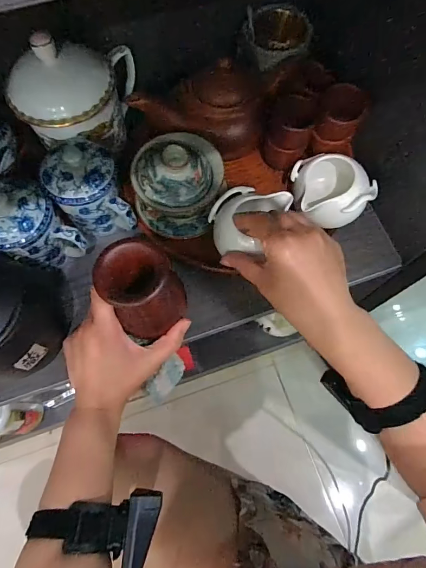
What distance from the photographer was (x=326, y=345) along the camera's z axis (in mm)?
319

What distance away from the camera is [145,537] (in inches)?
13.33

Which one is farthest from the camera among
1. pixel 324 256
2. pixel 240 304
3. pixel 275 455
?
pixel 275 455

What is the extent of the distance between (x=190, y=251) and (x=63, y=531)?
293mm

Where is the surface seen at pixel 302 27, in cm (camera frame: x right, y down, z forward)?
(10.7, -30.8, 44.1)

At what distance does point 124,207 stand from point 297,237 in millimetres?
192

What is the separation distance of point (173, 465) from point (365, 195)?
0.41 m

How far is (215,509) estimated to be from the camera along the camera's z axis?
449 millimetres

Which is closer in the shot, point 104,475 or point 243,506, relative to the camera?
point 104,475

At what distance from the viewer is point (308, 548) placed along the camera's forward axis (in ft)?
1.52

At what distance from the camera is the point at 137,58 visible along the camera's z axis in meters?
0.45

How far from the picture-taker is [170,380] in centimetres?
40.0

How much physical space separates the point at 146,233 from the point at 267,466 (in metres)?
0.62

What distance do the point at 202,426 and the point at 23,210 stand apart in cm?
64.7

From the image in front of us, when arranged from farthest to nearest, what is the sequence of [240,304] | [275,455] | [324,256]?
1. [275,455]
2. [240,304]
3. [324,256]

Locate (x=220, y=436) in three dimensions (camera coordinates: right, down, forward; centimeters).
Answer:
(1.6, 34.1, 82.6)

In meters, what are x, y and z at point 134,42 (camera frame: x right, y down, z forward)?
(-0.095, -0.291, 0.443)

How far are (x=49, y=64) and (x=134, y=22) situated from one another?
0.13 meters

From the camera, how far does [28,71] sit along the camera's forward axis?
38.2 cm

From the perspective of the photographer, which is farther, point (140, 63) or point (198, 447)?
point (198, 447)

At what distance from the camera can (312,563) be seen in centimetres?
45.0

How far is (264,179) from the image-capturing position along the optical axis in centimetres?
47.4

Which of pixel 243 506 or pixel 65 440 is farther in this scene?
pixel 243 506
